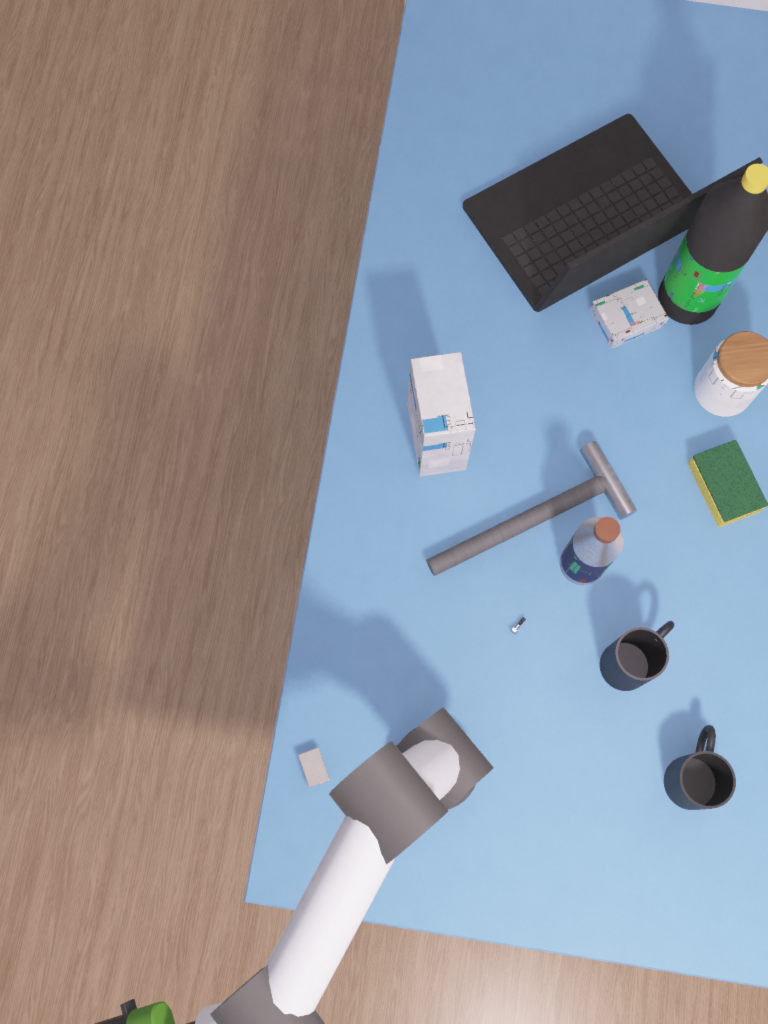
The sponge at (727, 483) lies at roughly 1.51 metres from the camera.
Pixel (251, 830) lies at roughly 2.01 metres from the camera.
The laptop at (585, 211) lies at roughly 1.64 metres from the camera.
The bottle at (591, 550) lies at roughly 1.37 metres from the camera.
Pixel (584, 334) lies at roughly 1.60 metres from the camera.
